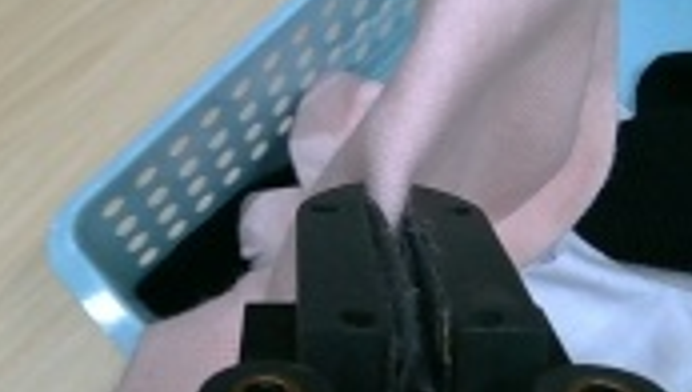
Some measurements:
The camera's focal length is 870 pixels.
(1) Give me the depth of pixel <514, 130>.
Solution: The z-distance from the camera to pixel <514, 130> is 17.2 cm.
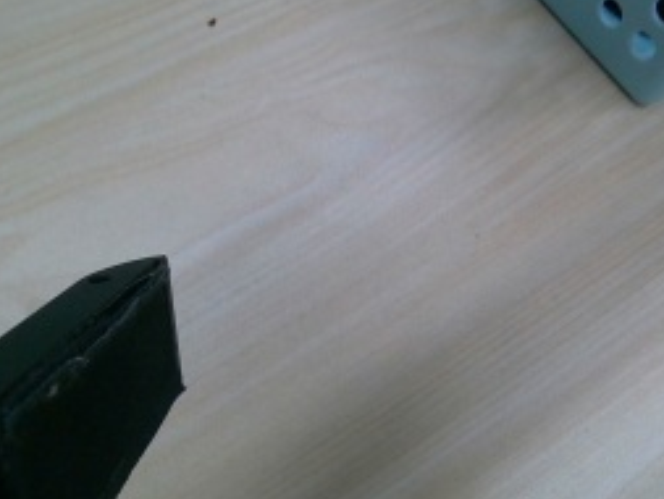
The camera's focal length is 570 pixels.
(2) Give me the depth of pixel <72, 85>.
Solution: The z-distance from the camera to pixel <72, 85> is 19.5 cm.
